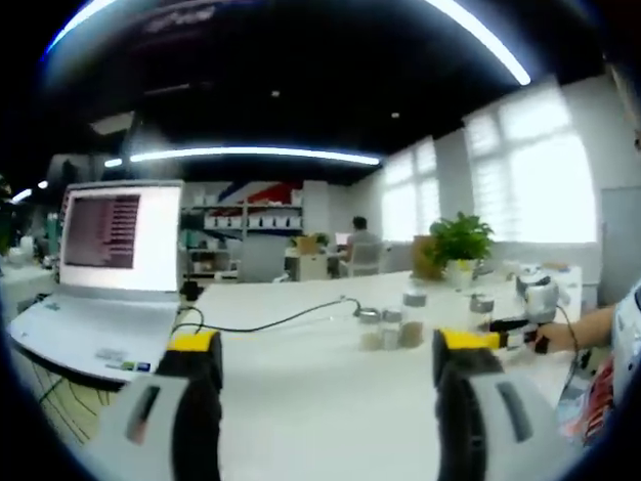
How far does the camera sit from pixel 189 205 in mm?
4634

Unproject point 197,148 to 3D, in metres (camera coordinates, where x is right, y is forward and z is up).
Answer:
(-2.284, 3.191, 1.671)

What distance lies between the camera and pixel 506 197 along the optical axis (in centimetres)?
175.1

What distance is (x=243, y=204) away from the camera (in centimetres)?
489.8

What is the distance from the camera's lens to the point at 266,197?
5.316 meters

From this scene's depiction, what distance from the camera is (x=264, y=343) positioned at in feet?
1.473

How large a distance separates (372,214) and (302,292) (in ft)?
14.111

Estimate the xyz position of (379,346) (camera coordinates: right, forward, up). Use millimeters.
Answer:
(127, 415, -233)

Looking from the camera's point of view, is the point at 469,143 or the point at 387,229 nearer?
the point at 469,143

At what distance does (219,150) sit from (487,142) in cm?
422.4

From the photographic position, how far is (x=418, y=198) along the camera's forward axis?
342.0cm

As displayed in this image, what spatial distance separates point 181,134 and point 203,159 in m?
1.581

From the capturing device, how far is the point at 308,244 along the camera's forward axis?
3144mm

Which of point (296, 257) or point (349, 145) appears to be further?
point (349, 145)

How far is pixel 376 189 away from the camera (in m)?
4.776

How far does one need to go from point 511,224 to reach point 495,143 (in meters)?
1.034

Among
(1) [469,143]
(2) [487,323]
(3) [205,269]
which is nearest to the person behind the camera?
(2) [487,323]

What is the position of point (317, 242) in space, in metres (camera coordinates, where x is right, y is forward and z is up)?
(-0.041, 3.408, -0.024)

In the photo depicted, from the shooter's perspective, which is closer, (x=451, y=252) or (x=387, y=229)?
(x=451, y=252)

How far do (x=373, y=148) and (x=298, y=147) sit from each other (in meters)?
1.503

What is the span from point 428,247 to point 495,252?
56.0 centimetres

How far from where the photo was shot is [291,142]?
11.904 feet

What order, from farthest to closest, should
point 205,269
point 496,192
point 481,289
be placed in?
1. point 205,269
2. point 496,192
3. point 481,289
